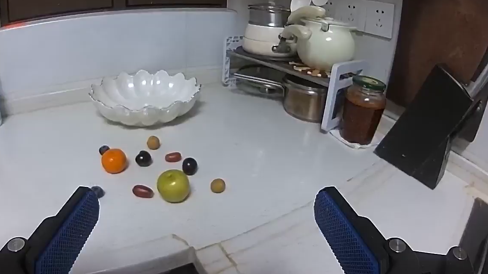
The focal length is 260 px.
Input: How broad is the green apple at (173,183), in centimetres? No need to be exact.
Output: Roughly 5 cm
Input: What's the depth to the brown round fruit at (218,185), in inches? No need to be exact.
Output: Roughly 16 in
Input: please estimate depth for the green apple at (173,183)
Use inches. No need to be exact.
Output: Roughly 14 in
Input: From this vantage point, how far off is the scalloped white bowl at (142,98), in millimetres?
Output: Roughly 737 mm
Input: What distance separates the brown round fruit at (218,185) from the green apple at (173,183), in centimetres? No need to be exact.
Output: Roughly 8 cm
